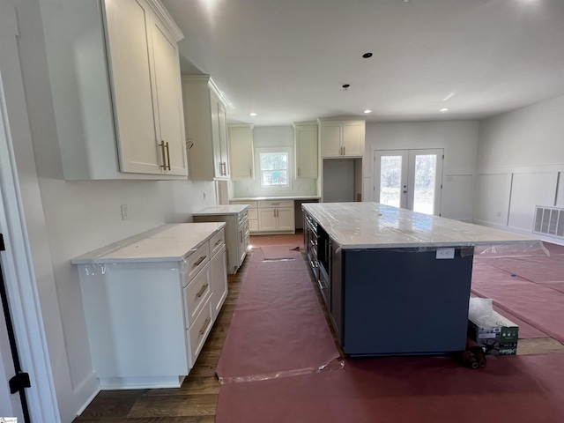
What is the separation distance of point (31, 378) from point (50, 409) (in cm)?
19

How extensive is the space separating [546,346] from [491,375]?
67cm

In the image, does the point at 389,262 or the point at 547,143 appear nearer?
the point at 389,262

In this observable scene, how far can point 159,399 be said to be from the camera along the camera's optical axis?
55.2 inches

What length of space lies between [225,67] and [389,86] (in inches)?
92.0

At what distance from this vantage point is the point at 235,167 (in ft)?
18.1

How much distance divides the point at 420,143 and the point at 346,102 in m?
2.81

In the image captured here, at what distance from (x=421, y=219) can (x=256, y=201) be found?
366 cm

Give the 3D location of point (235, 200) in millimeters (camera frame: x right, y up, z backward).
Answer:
(-1082, 258, -5473)

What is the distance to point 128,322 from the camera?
142 centimetres

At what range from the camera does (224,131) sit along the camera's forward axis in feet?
12.5

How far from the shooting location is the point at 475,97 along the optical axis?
13.0 ft

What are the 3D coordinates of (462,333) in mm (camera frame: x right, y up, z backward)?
(1268, -859, -1646)

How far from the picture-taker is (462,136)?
226 inches

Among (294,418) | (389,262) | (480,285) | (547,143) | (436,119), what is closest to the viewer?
(294,418)

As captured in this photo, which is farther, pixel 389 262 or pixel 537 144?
pixel 537 144

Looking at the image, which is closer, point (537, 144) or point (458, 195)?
point (537, 144)

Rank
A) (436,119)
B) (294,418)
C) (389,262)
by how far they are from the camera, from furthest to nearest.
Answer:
(436,119)
(389,262)
(294,418)

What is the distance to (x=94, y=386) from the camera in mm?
1445

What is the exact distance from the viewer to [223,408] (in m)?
1.33

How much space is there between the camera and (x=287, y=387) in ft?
4.76

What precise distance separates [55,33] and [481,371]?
3.19 metres

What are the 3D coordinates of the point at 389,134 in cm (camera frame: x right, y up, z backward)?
(263, 190, -575)
